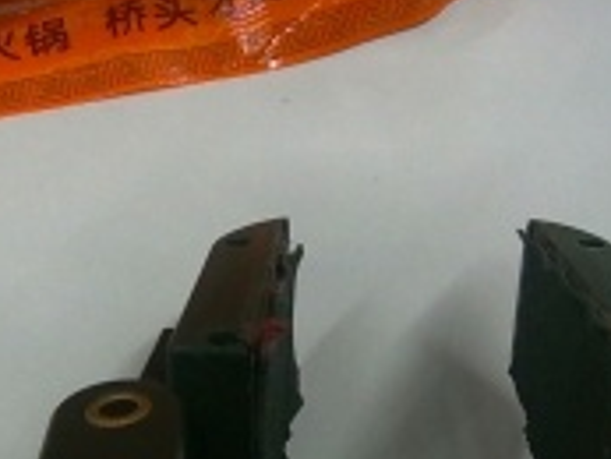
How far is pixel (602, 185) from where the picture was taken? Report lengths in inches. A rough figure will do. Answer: 5 in
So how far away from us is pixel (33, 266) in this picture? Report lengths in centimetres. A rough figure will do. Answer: 13 cm
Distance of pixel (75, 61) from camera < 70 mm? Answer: No
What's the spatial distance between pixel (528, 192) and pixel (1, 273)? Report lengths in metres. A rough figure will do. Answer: 0.09 m
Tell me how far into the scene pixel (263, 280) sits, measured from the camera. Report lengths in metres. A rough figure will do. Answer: 0.08 m
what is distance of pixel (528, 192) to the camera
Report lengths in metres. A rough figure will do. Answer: 0.14 m
